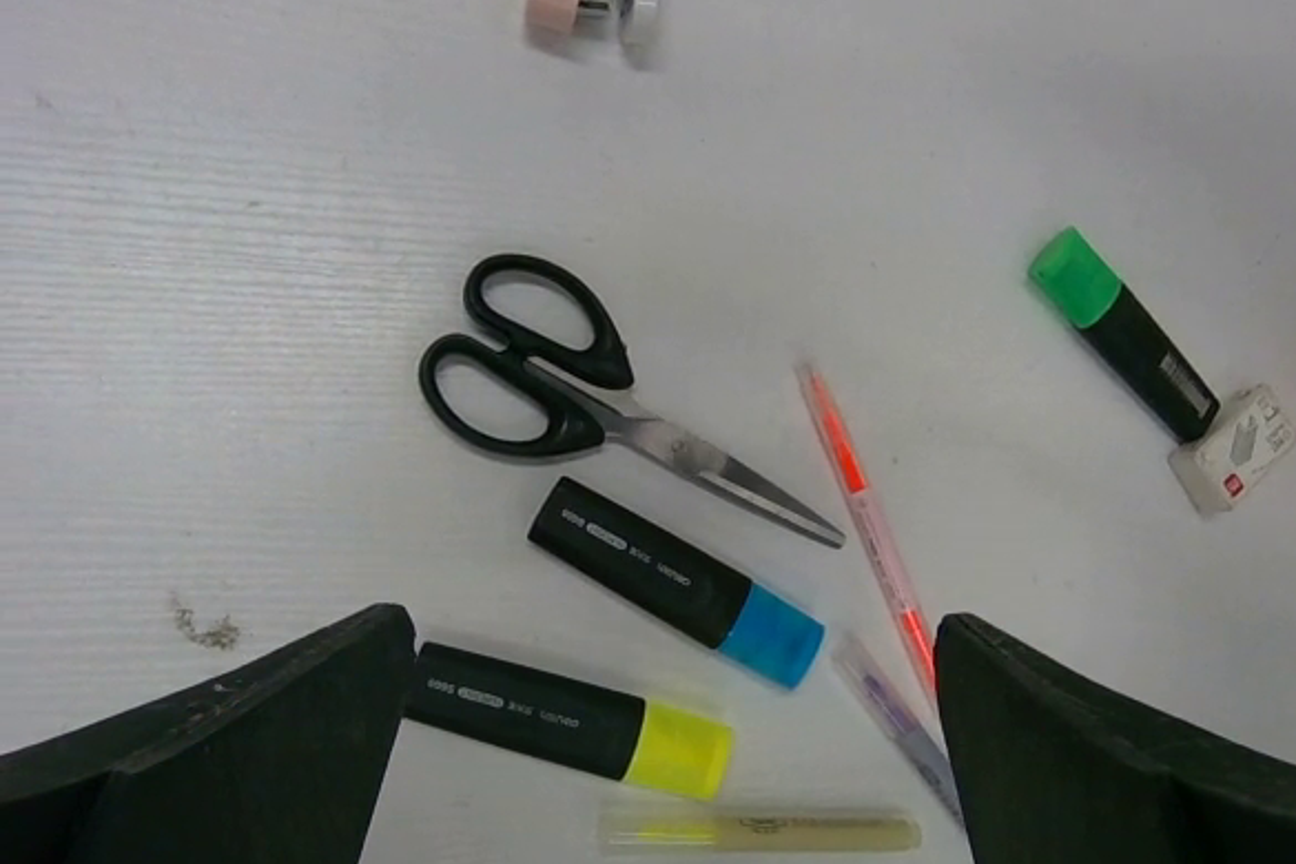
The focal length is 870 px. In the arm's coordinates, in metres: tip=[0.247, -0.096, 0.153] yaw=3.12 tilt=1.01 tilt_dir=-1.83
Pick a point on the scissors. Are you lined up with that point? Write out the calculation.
Scissors: pixel (628, 435)
Going straight down, the gripper lands at: (535, 613)
Error right in the image ≈ 0.029 m
Error up in the image ≈ 0.060 m
Image right, in the arm's axes = (cos(yaw), sin(yaw)) = (cos(3.12), sin(3.12)) = (-1.000, 0.022)
Image up, in the arm's axes = (-sin(yaw), cos(yaw)) = (-0.022, -1.000)
Move = error right · image right + error up · image up = 0.029 · (-1.000, 0.022) + 0.060 · (-0.022, -1.000) = (-0.030, -0.059) m
Target = tip + move = (0.247, -0.096) + (-0.030, -0.059) = (0.217, -0.155) m
Length of the move = √((-0.030)² + (-0.059)²) = 0.066 m
Lined up (within 0.02 m)? 0.066 ≥ 0.02, so no
